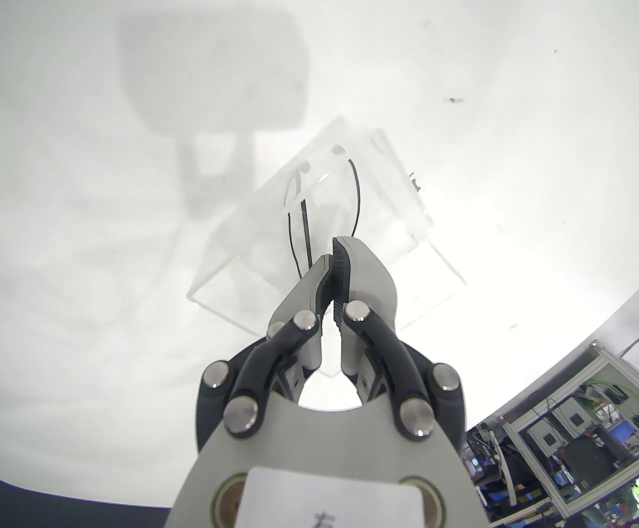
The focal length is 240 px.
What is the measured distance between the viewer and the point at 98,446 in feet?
0.634

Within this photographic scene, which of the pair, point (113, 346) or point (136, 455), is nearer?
point (113, 346)

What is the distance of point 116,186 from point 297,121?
8.7 centimetres

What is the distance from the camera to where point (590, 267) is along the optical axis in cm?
22.3

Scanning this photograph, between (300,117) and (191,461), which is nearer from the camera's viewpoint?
(300,117)

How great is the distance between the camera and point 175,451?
22.2 centimetres

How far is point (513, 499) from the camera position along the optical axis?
1890 mm

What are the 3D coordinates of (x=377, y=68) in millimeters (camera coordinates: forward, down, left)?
(101, -80, -21)

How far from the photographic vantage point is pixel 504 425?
2.384 metres

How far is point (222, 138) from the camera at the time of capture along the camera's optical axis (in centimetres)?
10.1

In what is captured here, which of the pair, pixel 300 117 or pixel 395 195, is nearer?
pixel 300 117

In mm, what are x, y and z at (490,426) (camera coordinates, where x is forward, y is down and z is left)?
(2476, 1858, -1736)

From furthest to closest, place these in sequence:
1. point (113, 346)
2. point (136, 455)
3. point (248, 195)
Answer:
point (136, 455)
point (113, 346)
point (248, 195)

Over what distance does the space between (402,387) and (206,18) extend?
0.138m

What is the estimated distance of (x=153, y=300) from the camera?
0.134 meters

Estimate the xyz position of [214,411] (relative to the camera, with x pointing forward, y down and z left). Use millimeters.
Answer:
(62, 43, 31)

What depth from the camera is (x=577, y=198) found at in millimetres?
172

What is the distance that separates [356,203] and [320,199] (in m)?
0.020

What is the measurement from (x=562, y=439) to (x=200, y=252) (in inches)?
129.38

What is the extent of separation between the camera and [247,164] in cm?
10.9

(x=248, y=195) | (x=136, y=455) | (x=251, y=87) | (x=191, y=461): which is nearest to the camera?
(x=251, y=87)

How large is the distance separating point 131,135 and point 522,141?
201mm

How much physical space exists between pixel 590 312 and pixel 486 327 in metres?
0.168
